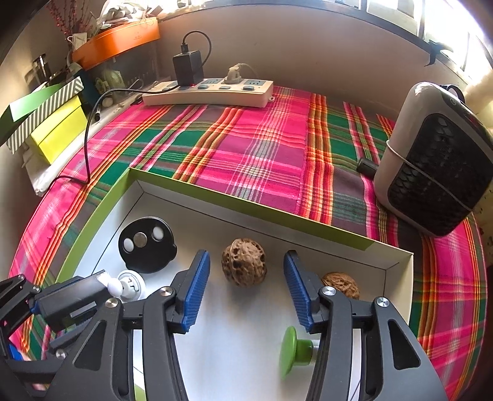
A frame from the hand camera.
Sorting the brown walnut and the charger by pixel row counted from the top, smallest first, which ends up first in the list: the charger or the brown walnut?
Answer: the charger
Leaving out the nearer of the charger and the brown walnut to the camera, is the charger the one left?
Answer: yes
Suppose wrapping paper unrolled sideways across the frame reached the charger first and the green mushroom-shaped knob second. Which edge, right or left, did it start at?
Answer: left
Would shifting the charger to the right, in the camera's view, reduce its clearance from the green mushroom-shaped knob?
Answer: yes
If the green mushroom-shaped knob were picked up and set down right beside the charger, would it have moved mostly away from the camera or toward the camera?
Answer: away from the camera
